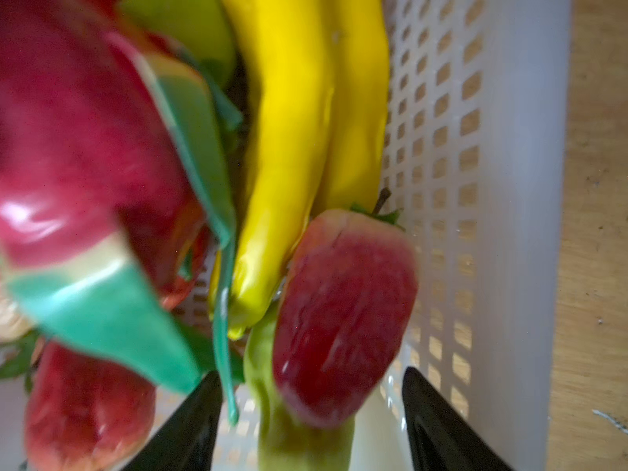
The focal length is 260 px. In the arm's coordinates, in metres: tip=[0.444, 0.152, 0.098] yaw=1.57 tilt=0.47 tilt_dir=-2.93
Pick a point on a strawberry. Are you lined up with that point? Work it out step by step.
Strawberry: pixel (345, 318)
Where the gripper would land: (306, 382)
Error right in the picture ≈ 0.013 m
Error up in the picture ≈ 0.024 m
Picture right, in the arm's axes = (cos(yaw), sin(yaw)) = (cos(1.57), sin(1.57)) = (0.001, 1.000)
Picture up, in the arm's axes = (-sin(yaw), cos(yaw)) = (-1.000, 0.001)
Move = error right × picture right + error up × picture up = 0.013 × (0.001, 1.000) + 0.024 × (-1.000, 0.001) = (-0.024, 0.013) m
Target = tip + move = (0.444, 0.152) + (-0.024, 0.013) = (0.420, 0.165) m
Length of the move = √((-0.024)² + 0.013²) = 0.027 m
Lined up (within 0.02 m)? 0.027 ≥ 0.02, so no
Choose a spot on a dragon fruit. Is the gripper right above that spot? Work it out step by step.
Dragon fruit: pixel (59, 142)
Where the gripper would land: (306, 382)
Error right in the picture ≈ -0.058 m
Error up in the picture ≈ 0.072 m
Picture right, in the arm's axes = (cos(yaw), sin(yaw)) = (cos(1.57), sin(1.57)) = (0.001, 1.000)
Picture up, in the arm's axes = (-sin(yaw), cos(yaw)) = (-1.000, 0.001)
Move = error right × picture right + error up × picture up = -0.058 × (0.001, 1.000) + 0.072 × (-1.000, 0.001) = (-0.072, -0.058) m
Target = tip + move = (0.444, 0.152) + (-0.072, -0.058) = (0.372, 0.094) m
Length of the move = √((-0.072)² + (-0.058)²) = 0.092 m
Lined up (within 0.02 m)? 0.092 ≥ 0.02, so no
